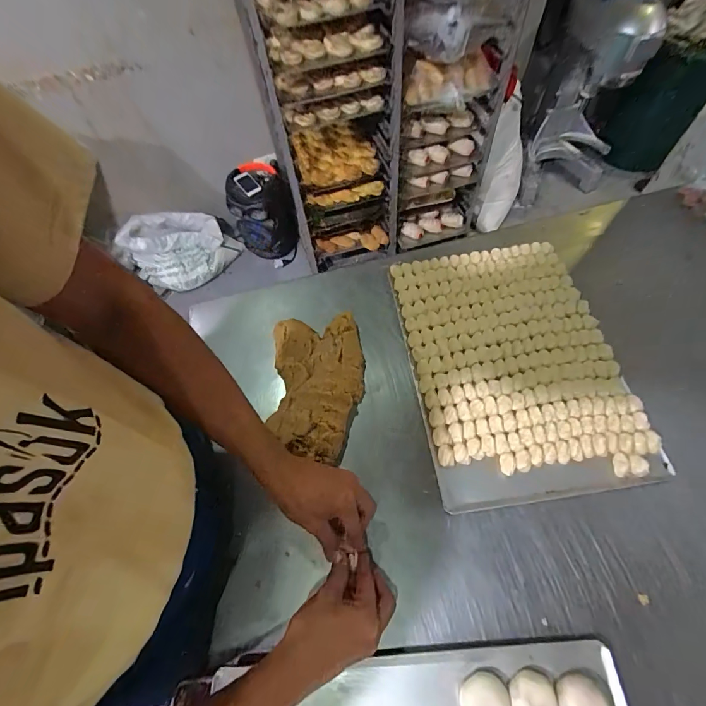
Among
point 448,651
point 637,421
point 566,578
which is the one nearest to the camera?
point 448,651

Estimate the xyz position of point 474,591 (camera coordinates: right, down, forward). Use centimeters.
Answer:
(16.1, 31.5, 48.7)

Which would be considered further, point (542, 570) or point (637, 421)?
point (637, 421)

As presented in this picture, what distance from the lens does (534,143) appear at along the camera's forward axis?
7.390 feet

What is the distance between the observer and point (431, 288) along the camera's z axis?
2.351 feet

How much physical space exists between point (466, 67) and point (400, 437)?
146.5 cm

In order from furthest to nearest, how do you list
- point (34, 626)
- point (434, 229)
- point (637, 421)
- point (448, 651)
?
point (434, 229)
point (637, 421)
point (448, 651)
point (34, 626)

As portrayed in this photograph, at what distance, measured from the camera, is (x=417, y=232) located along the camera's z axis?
1.865 metres

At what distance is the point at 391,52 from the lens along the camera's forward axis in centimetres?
112.3

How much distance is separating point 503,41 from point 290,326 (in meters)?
1.876

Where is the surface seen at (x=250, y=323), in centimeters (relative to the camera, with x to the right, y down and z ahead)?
(-21.3, -6.1, 76.4)

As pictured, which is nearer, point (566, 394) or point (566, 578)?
point (566, 578)

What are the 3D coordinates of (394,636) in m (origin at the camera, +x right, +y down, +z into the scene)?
(0.052, 0.354, 0.461)

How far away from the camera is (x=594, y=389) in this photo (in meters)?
0.602

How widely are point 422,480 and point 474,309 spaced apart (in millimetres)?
329

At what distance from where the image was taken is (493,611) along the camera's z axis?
1.557ft

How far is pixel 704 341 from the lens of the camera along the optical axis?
0.684 m

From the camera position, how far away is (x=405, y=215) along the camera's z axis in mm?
1799

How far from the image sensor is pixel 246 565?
51.8 centimetres

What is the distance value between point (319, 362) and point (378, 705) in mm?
445

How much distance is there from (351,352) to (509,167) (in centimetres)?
178.9

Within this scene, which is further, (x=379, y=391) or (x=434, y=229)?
(x=434, y=229)

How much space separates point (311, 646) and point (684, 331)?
0.824 metres
